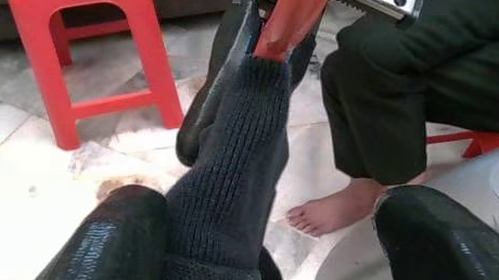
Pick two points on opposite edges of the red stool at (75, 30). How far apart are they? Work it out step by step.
Real size ≈ 29.2 cm
Edge pixels: (24, 45), (154, 9)
Size in pixels = √((154 - 24)² + (45 - 9)²) = 135 px
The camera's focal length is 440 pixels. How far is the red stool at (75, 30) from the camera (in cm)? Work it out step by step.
Distance = focal length × real size / size in pixels = 440 × 29.2 / 135 = 95.2 cm
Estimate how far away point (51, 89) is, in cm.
102.4
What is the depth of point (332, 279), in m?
0.46
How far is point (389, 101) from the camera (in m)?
0.62
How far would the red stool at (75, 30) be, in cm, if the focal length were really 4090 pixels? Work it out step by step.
Distance = focal length × real size / size in pixels = 4090 × 29.2 / 135 = 884.7 cm
